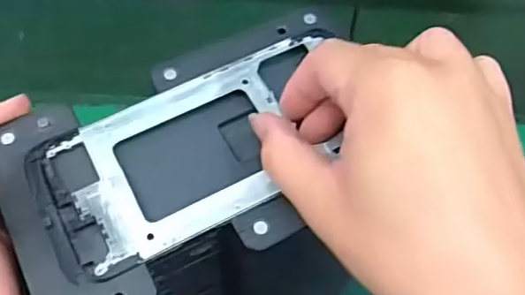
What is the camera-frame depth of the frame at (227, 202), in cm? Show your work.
Opposite edges: (45, 157), (322, 37)
Actual span across the line of sight ≈ 14.2 cm
Span in pixels = √((322 - 45)² + (157 - 37)²) = 302 px
Focal length ≈ 550 px
Depth = focal length · actual span / span in pixels = 550 · 14.2 / 302 = 25.9 cm
